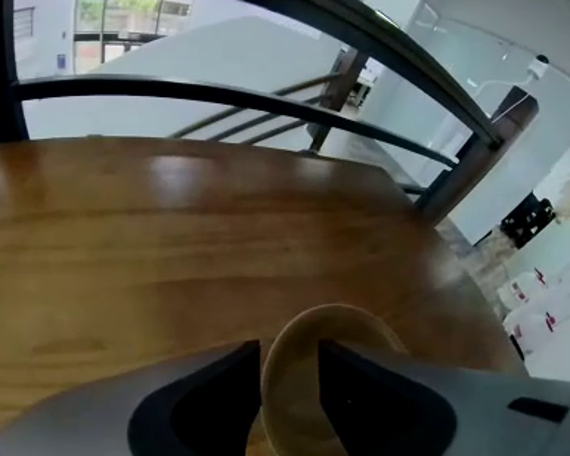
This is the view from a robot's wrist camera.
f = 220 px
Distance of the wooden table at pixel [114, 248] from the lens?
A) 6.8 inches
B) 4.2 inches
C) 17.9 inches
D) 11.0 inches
A

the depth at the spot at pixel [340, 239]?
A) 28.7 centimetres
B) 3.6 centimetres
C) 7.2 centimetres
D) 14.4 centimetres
A

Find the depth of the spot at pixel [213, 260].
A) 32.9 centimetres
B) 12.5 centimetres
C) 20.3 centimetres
C

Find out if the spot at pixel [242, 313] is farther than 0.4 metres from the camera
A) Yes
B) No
B

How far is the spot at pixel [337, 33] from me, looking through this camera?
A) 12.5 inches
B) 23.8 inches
A

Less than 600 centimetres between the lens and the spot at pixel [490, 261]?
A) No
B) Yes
B

